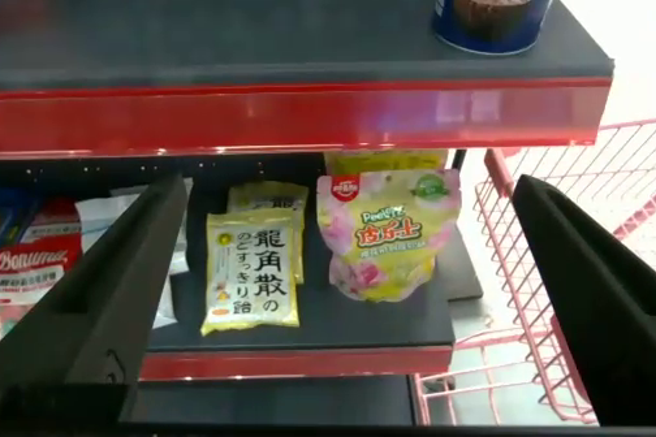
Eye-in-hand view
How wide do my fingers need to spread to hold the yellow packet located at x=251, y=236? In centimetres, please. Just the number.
12.0
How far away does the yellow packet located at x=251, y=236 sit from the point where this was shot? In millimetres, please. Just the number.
635
